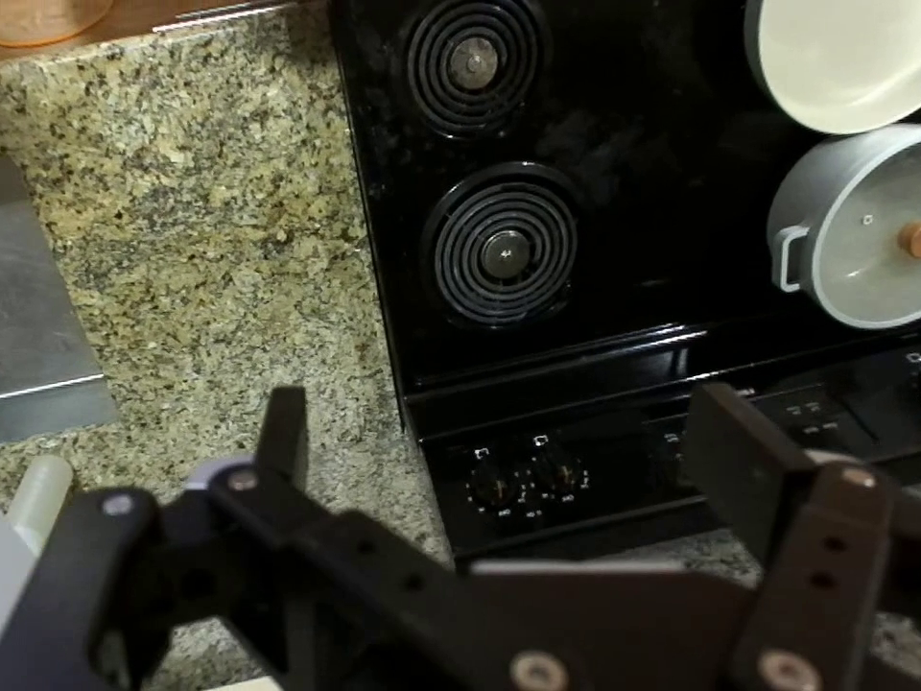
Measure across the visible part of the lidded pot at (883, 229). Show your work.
Real size ~ 24.0 cm
Edge pixels: (872, 131), (872, 329)
Size in pixels = 329 - 131 = 198 px
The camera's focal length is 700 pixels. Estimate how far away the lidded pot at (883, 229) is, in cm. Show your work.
Distance from the camera = focal length * real size / size in pixels = 700 * 24.0 / 198 = 84.8 cm
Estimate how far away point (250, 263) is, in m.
0.927
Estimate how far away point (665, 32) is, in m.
0.809
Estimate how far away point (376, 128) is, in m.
0.817
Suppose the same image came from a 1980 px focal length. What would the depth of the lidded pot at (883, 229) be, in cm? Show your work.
Distance from the camera = focal length * real size / size in pixels = 1980 * 24.0 / 198 = 240.0 cm
